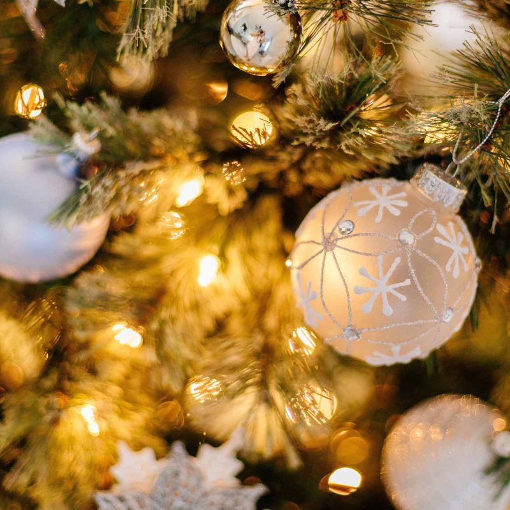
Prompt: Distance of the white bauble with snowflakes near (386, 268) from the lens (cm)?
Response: About 28.6 centimetres.

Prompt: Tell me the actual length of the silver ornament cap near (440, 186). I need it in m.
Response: close to 0.023 metres

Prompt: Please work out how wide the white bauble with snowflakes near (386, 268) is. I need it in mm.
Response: 80 millimetres wide.

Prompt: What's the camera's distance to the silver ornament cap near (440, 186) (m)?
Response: It's about 0.286 metres away.

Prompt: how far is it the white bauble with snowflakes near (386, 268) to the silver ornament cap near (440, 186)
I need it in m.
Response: Straight line: 0.041 metres.

